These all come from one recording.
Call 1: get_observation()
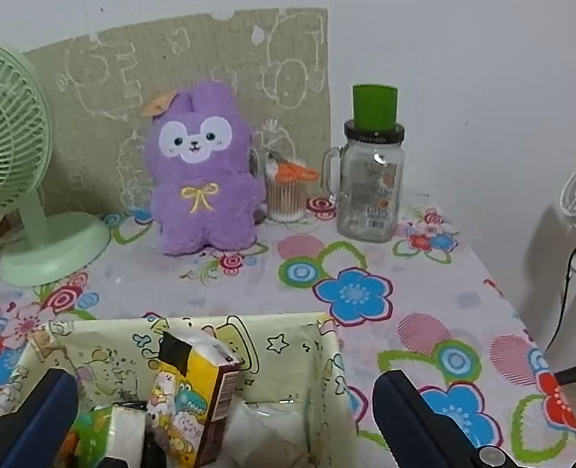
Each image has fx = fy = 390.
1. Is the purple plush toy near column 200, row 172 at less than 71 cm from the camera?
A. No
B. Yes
B. Yes
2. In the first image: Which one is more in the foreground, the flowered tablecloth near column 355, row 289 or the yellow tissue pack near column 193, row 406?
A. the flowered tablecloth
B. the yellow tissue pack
B. the yellow tissue pack
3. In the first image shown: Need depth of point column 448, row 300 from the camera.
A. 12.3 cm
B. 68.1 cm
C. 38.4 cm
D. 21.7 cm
C. 38.4 cm
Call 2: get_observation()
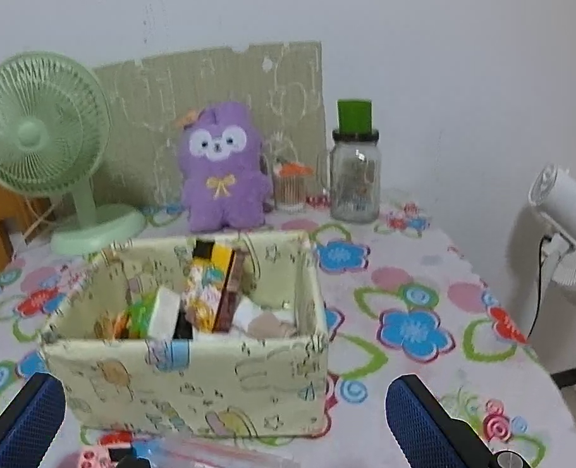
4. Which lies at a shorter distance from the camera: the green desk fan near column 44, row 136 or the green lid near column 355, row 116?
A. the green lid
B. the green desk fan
B. the green desk fan
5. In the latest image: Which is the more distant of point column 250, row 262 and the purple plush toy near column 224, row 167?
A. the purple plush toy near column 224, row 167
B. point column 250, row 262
A. the purple plush toy near column 224, row 167
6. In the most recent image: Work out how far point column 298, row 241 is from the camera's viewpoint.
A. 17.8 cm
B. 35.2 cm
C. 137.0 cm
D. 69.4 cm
B. 35.2 cm
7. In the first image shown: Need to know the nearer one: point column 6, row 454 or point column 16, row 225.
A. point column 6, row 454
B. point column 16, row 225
A. point column 6, row 454
